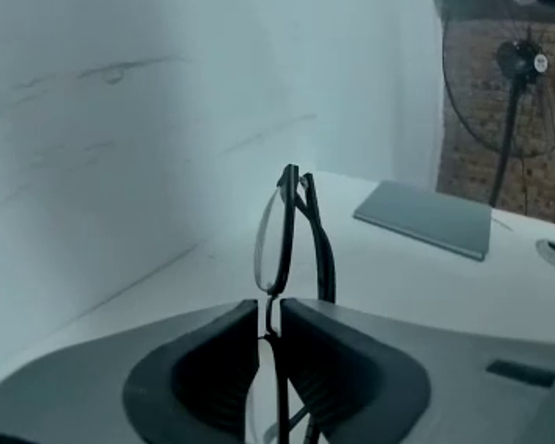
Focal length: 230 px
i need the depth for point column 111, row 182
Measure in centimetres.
About 26cm

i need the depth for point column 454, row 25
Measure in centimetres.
About 90cm

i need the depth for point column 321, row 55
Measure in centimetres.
About 49cm

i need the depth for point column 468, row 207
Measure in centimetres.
About 35cm

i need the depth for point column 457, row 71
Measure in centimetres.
About 104cm

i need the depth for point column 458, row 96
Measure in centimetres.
About 111cm

